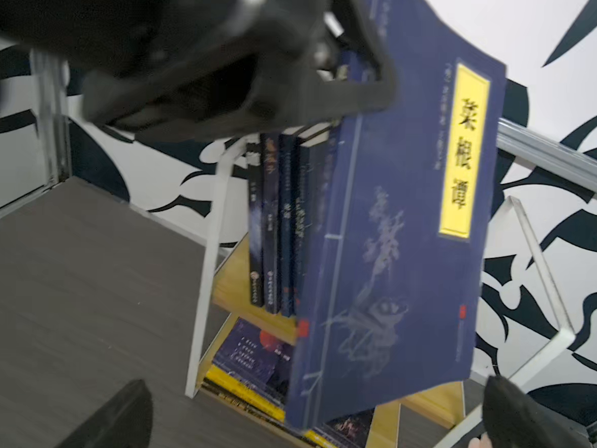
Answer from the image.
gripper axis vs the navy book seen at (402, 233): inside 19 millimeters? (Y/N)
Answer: N
